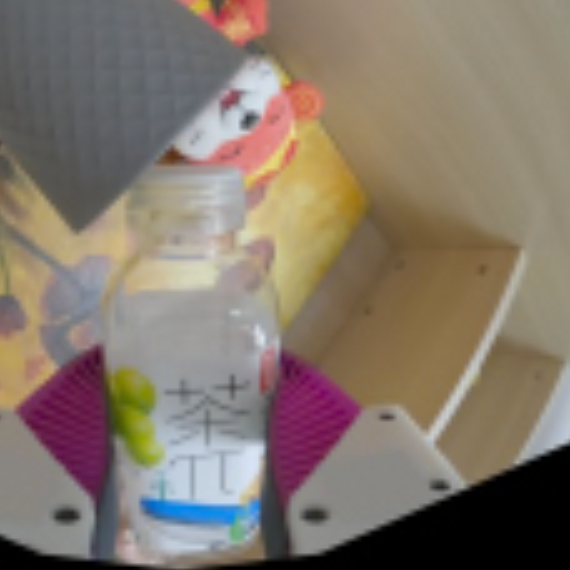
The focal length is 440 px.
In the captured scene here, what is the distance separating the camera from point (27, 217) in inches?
13.40

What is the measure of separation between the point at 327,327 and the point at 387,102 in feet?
1.114

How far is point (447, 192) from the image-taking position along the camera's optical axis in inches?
19.66

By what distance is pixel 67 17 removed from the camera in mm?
88

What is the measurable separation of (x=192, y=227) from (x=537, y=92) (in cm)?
33.2

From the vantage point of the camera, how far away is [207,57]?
0.103m

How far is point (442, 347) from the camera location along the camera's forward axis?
501mm

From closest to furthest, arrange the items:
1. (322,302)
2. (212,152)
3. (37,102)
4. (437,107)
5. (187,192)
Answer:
(37,102), (187,192), (212,152), (437,107), (322,302)

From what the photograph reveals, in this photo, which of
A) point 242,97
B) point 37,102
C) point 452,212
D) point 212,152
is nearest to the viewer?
point 37,102

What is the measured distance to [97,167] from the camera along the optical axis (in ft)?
0.336

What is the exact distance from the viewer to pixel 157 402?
0.118m

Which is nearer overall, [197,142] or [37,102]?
[37,102]

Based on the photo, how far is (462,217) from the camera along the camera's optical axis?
52.0 centimetres

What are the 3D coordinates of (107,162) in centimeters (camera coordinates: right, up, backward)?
(-4.5, 3.0, -10.2)

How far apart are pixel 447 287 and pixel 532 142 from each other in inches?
9.72

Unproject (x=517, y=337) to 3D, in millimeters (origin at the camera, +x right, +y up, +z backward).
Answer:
(417, -119, -688)

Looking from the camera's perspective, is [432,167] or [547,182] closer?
[547,182]

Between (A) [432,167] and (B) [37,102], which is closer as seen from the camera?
(B) [37,102]

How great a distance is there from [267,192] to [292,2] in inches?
8.54

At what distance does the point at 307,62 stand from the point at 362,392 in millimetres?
407

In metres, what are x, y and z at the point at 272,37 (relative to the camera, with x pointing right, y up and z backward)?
(-0.004, 0.273, -0.435)

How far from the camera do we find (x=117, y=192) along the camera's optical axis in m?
0.106

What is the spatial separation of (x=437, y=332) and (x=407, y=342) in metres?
0.046
